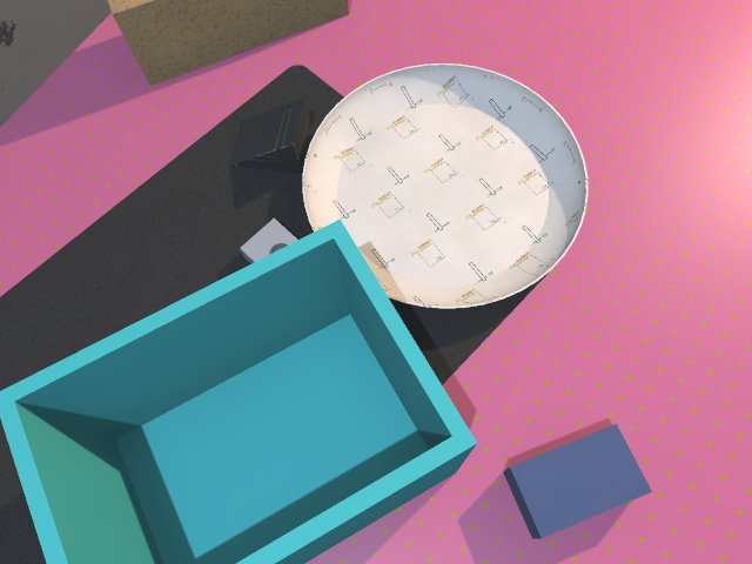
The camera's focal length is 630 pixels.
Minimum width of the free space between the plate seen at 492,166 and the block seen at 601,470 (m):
0.103
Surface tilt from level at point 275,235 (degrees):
0
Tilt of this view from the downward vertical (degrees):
23
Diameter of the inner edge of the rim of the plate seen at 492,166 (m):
0.210
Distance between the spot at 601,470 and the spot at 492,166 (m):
0.240
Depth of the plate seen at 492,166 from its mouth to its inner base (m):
0.020
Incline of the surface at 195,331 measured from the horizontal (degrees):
90
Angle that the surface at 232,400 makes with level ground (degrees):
0
